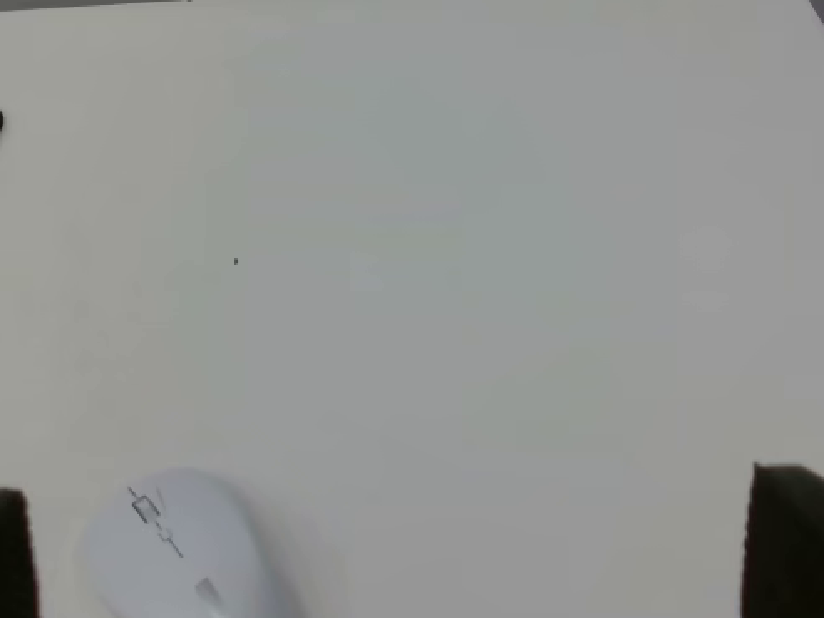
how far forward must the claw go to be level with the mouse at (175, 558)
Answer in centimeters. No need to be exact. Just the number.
21
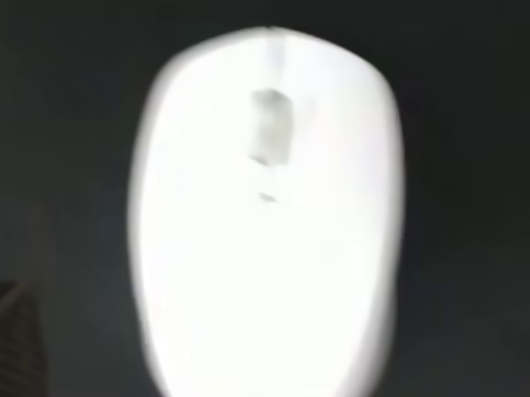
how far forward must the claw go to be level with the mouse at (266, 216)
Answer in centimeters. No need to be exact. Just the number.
9
